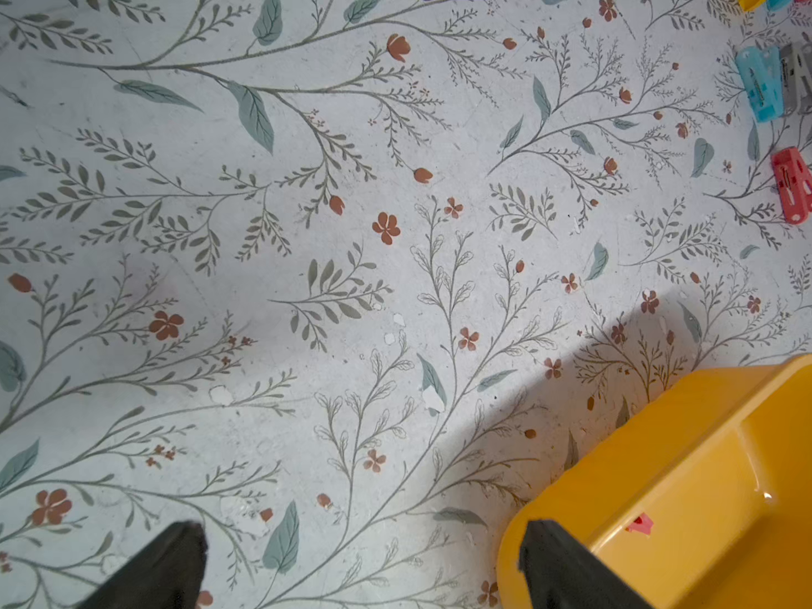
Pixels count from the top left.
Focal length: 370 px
Comparing the yellow tray at (x=778, y=558) with the blue clothespin at (x=760, y=65), the object farther away from the gripper's fingertips is the blue clothespin.
For horizontal centring in the image, the red clothespin at (x=800, y=192) has to move to the left.
The answer for where the blue clothespin at (x=760, y=65) is vertically in the image relative to the red clothespin at (x=800, y=192) is up.
